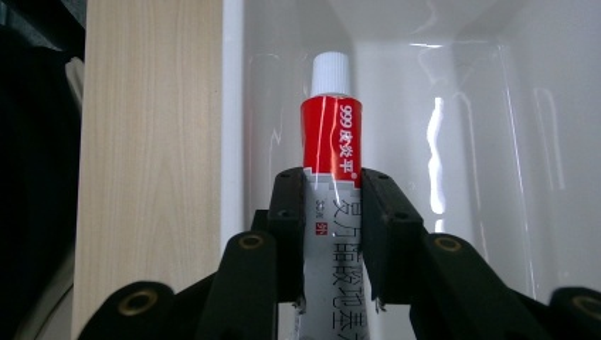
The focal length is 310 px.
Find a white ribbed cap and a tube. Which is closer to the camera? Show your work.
White ribbed cap: at (330, 63), depth ≈ 12.2 cm
Tube: at (332, 315), depth ≈ 8.7 cm
Compare the depths: 8.7 < 12.2
Closer: tube
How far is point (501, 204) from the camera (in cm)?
21.0
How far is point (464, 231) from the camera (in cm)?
21.0
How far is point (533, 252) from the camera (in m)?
0.20
